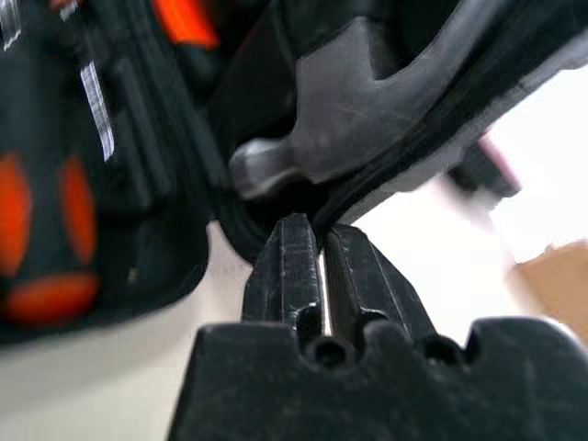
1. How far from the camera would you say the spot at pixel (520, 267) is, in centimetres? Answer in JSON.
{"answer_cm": 45.6}
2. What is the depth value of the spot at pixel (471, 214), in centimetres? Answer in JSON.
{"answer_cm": 49.8}
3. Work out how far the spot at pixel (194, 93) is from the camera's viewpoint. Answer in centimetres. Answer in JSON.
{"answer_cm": 16.0}
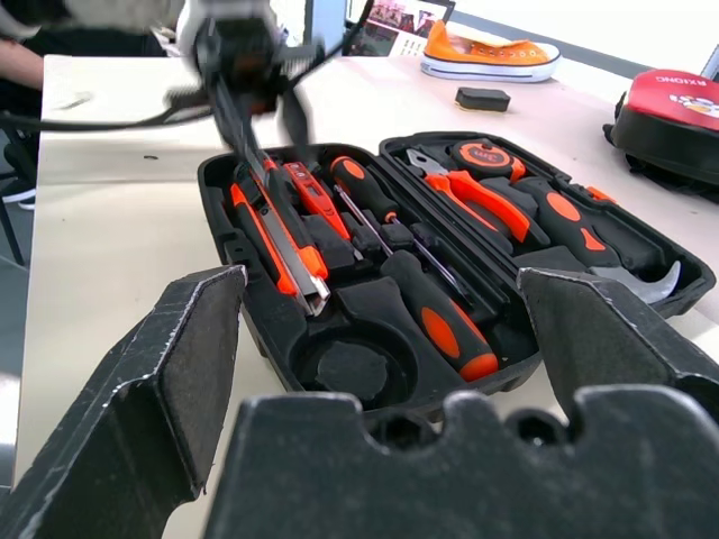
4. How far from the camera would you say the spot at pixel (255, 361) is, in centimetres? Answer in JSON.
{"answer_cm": 22.1}
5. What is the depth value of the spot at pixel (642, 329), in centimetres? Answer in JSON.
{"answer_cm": 6.4}
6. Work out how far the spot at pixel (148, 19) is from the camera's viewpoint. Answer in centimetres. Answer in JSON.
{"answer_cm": 30.5}
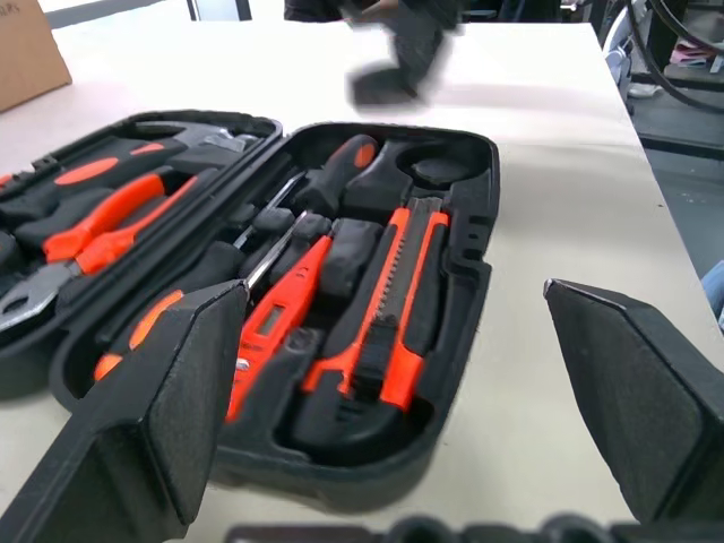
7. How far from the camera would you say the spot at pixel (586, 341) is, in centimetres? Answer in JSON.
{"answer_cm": 8.6}
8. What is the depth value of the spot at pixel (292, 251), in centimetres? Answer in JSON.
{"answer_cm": 20.6}
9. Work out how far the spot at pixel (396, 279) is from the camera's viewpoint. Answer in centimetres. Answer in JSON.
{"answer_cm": 18.3}
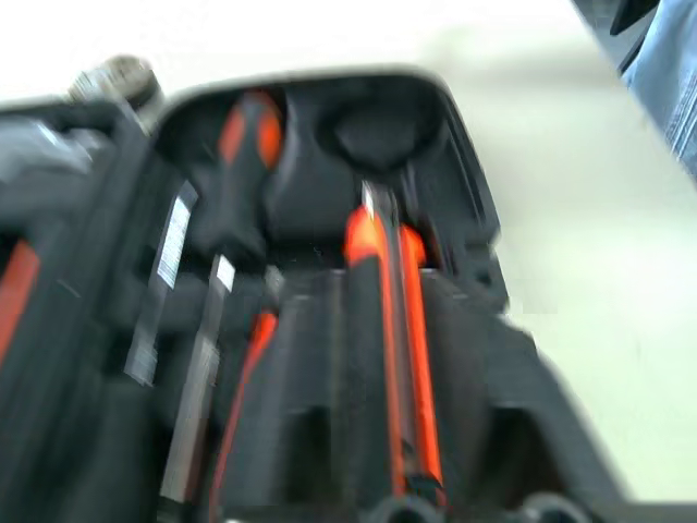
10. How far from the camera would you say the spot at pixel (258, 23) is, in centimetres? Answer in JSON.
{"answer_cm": 29.5}
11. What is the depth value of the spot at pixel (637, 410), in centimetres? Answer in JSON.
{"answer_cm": 12.9}
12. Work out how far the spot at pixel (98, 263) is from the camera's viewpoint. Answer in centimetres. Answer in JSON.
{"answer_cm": 15.1}
